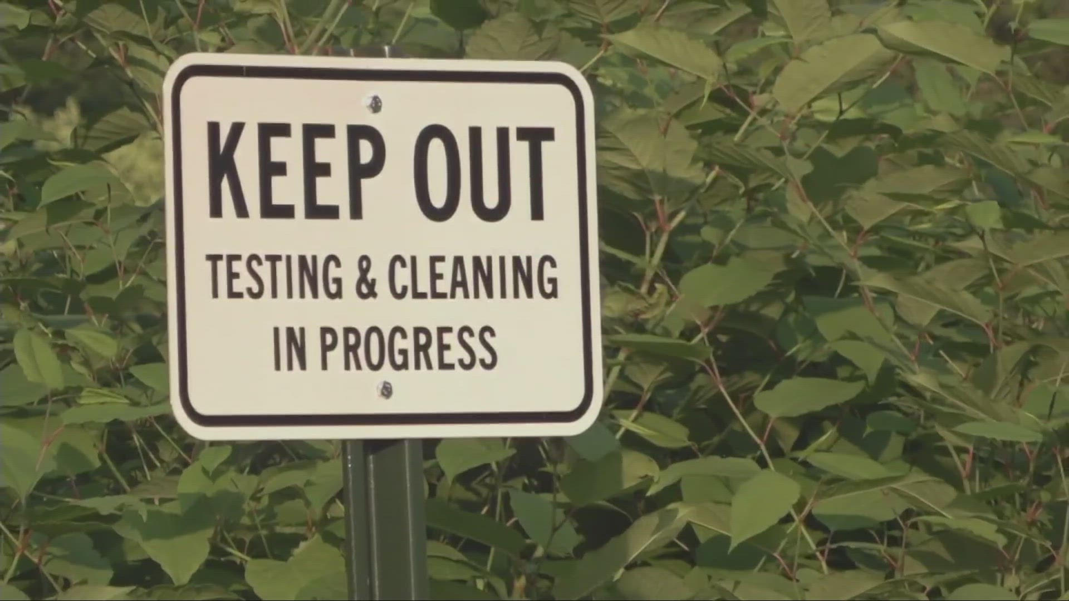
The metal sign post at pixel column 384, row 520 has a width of 0.07 meters.
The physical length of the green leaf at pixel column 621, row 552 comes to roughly 0.19 meters.
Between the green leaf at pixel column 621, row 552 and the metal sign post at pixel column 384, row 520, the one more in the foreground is the metal sign post.
